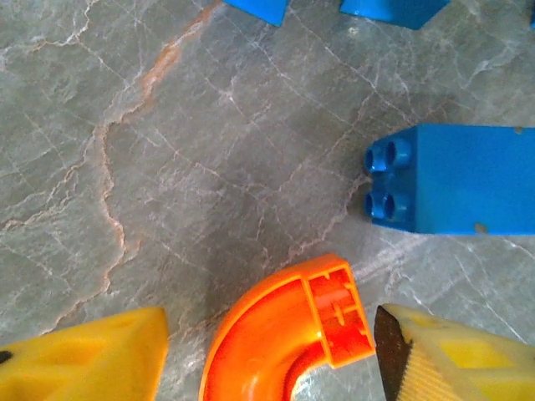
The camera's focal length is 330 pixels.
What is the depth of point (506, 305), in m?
0.130
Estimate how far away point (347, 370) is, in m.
0.125
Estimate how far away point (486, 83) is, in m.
0.127
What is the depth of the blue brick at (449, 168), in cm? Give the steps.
Physical size: about 3.1 cm
Edges: (449, 125), (449, 233)
Apparent size = 233 - 125 = 108 px
Depth = focal length * physical size / apparent size = 330 * 3.1 / 108 = 9.5 cm
